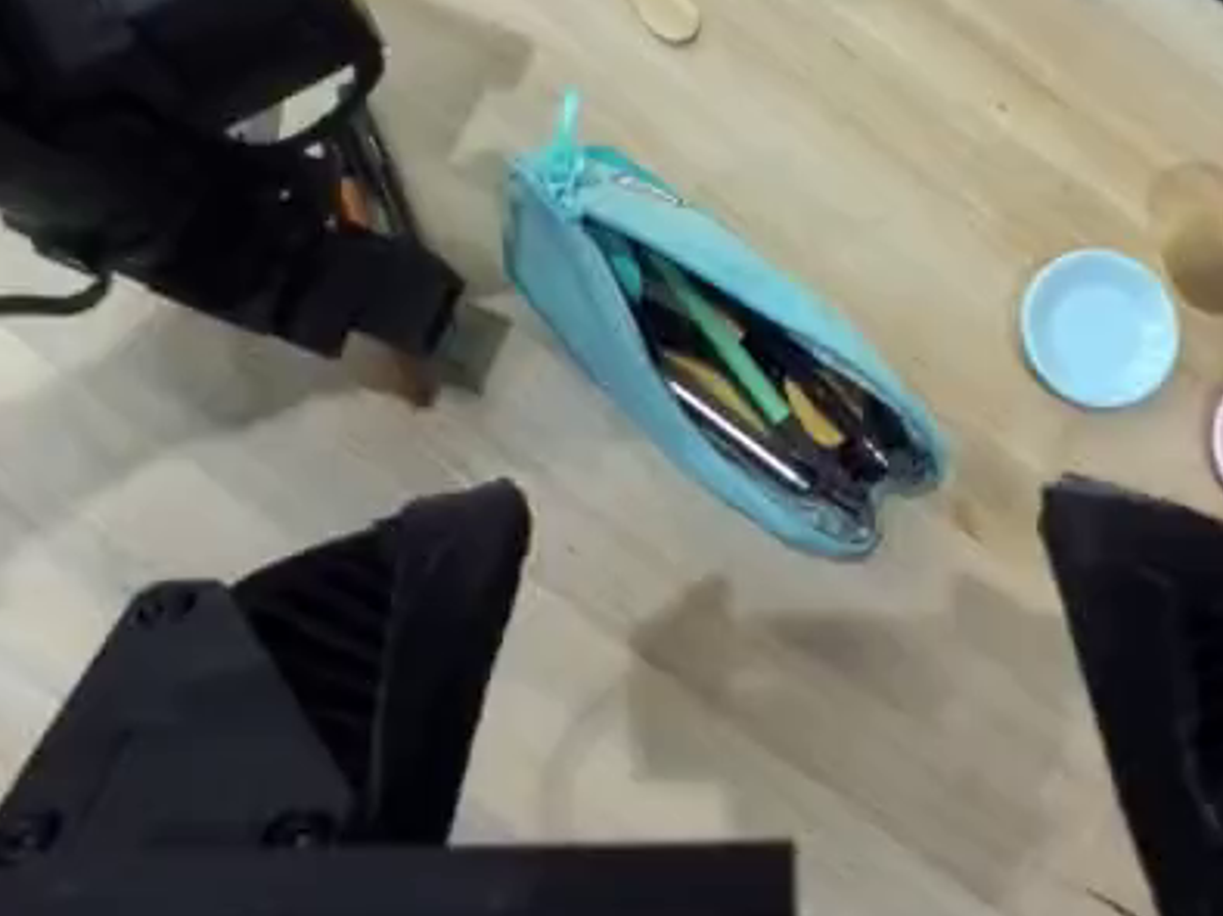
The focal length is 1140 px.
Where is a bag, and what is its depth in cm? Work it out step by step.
Pixel: (672, 308)
Edges: (510, 185), (883, 493)
Span in the image = √((883 − 510)² + (493 − 185)²) = 484 px
True span ≈ 21.3 cm
Distance from the camera = focal length × true span / span in the image = 1140 × 21.3 / 484 = 50.2 cm
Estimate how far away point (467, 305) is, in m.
0.542
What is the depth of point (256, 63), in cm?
32.0
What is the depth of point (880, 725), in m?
0.533
